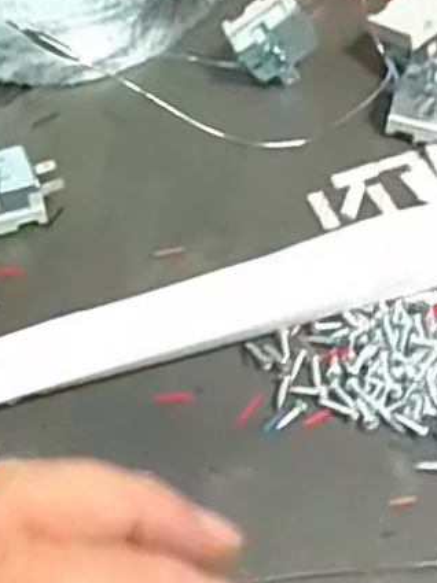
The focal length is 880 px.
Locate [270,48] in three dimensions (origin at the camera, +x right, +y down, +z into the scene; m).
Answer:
(0.024, -0.115, 0.417)

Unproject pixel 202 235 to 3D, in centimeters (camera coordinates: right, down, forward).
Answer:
(-0.7, -2.4, 37.4)

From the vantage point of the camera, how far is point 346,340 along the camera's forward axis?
0.33 meters

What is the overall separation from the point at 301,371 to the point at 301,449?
3.2cm

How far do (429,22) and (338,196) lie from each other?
4.02 inches

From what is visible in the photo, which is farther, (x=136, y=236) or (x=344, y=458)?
(x=136, y=236)

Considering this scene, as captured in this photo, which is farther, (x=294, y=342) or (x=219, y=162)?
(x=219, y=162)

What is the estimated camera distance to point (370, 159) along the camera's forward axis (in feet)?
1.33

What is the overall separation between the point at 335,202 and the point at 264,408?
109 millimetres

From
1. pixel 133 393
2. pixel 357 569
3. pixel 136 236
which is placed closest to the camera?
pixel 357 569

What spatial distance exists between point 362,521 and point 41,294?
0.15m

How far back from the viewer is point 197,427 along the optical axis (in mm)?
311

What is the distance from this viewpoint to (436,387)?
0.32 meters

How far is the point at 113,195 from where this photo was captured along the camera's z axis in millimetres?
382

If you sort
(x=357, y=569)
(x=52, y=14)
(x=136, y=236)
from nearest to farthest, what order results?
(x=357, y=569) < (x=136, y=236) < (x=52, y=14)

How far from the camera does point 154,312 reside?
324 millimetres

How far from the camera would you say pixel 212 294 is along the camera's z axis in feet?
1.09

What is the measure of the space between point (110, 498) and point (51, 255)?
0.20 meters

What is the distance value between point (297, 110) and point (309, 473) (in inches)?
7.66

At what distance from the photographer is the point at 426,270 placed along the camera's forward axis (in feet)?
1.14

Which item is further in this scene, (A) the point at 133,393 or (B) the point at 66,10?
(B) the point at 66,10

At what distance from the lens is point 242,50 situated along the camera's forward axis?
420mm

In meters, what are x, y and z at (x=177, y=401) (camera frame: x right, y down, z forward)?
(-0.015, 0.040, 0.317)
